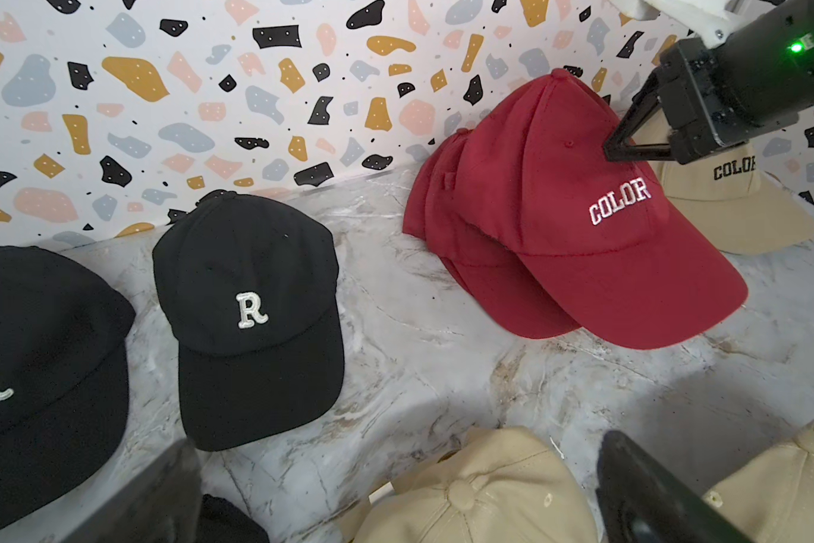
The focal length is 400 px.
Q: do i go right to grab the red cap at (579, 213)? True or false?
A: true
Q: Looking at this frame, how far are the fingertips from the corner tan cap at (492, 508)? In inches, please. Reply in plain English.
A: The distance separating the corner tan cap at (492, 508) from the fingertips is 7.3 in.
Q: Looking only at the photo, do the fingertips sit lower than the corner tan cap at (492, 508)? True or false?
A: False.
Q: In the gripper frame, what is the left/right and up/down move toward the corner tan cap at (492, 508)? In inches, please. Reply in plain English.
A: To center the corner tan cap at (492, 508) on the tool axis, the gripper moves 2.3 in right and 6.2 in down.
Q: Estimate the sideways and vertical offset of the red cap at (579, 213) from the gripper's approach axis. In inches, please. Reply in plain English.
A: The in-plane displacement from the gripper axis to the red cap at (579, 213) amounts to 6.0 in right and 2.0 in down.
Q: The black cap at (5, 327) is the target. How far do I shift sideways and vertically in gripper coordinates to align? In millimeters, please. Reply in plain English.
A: The in-plane displacement from the gripper axis to the black cap at (5, 327) amounts to 341 mm left and 139 mm down.
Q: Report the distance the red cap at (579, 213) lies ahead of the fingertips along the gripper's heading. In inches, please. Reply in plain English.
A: Ignoring sideways offset, the red cap at (579, 213) is ahead of the fingertips along the tool axis by 9.5 in.
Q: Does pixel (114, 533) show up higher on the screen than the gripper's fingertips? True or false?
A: False.
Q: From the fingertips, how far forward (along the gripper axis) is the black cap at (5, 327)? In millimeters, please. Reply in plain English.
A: To be level with the black cap at (5, 327), the gripper must still advance 211 mm.
